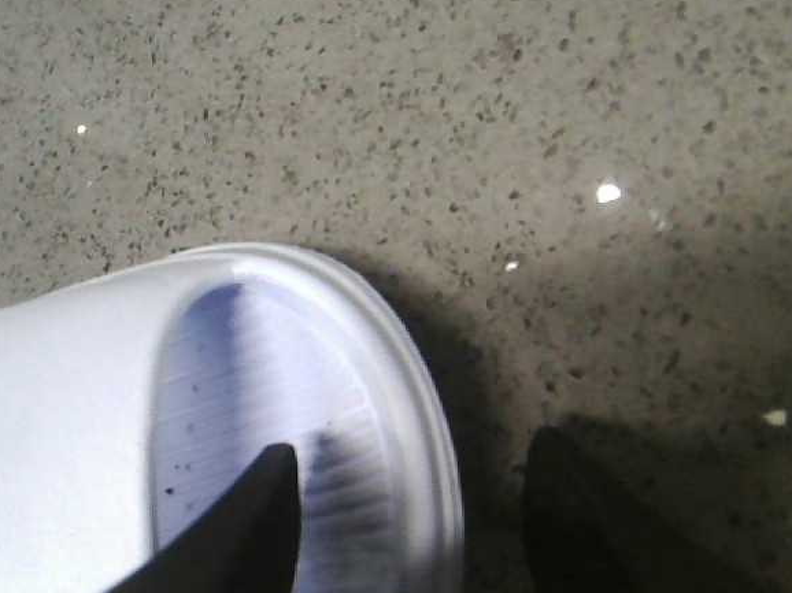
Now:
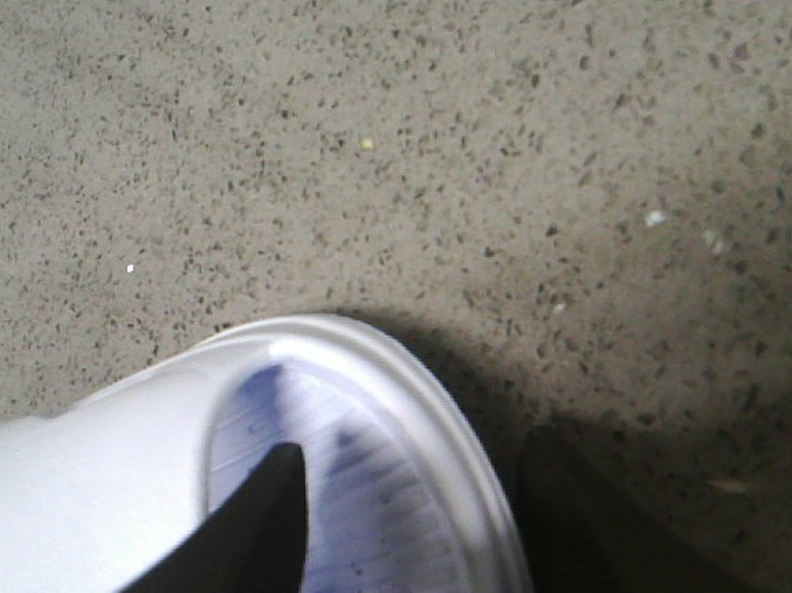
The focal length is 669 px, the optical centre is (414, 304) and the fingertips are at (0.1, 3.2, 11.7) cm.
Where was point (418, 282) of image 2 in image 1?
[382, 229]
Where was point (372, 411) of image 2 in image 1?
[330, 338]
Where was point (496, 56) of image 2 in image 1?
[484, 27]
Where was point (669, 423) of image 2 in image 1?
[597, 378]
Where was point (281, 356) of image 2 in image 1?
[244, 274]
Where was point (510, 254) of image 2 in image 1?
[473, 211]
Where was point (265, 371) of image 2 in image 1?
[224, 289]
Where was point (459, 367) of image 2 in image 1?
[412, 311]
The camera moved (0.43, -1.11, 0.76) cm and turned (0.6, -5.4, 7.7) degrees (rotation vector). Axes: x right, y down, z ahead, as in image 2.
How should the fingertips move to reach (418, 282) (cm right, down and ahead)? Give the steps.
Match in image 1: (382, 229)
Lens distortion: small
With the camera's turn undone = (382, 229) rotated by (-0.6, 5.4, -7.7) degrees = (436, 237)
Shift in y = 237 - 282 = -45 px
Pixels from centre = 237 - 304 = -67 px
Depth = (focal length * move down - pixels from centre * move ahead) / shift = (669 * (-1.11) - (-67) * 0.76) / (-45) = (-742.59 - (-50.92)) / (-45) = -691.67 / (-45) = 15.4 cm
Right of the camera = (x - centre x) * depth / focal length = (418 - 414) * 15.4 / 669 = 0.1 cm
Down from the camera = (y - centre y) * depth / focal length = (282 - 304) * 15.4 / 669 = -0.5 cm
From the fingertips = (right, down, depth) - fingertips = (0.1, -0.5, 15.4) - (0.1, 3.2, 11.7) = (0.0, -3.7, 3.7) cm
Between the fingers? no
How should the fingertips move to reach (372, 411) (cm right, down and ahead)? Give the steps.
Match in image 1: (330, 338)
Lens distortion: small
With the camera's turn undone = (330, 338) rotated by (-0.6, 5.4, -7.7) degrees = (399, 351)
Shift in y = 351 - 411 = -60 px
Pixels from centre = 351 - 304 = 47 px
Depth = (focal length * move down - pixels from centre * move ahead) / shift = (669 * (-1.11) - 47 * 0.76) / (-60) = (-742.59 - 35.72) / (-60) = -778.31 / (-60) = 13.0 cm
Right of the camera = (x - centre x) * depth / focal length = (372 - 414) * 13.0 / 669 = -0.8 cm
Down from the camera = (y - centre y) * depth / focal length = (411 - 304) * 13.0 / 669 = 2.1 cm
From the fingertips = (right, down, depth) - fingertips = (-0.8, 2.1, 13.0) - (0.1, 3.2, 11.7) = (-0.9, -1.1, 1.3) cm
Between the fingers? no
